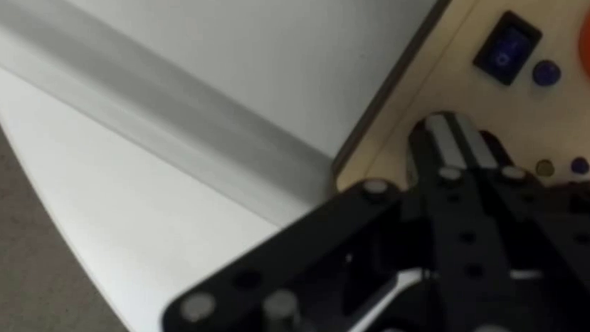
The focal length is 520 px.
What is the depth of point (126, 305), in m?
0.21
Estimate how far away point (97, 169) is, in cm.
20.5
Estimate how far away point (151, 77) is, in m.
0.20
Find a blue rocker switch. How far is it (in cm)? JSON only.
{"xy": [507, 48], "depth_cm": 17.1}
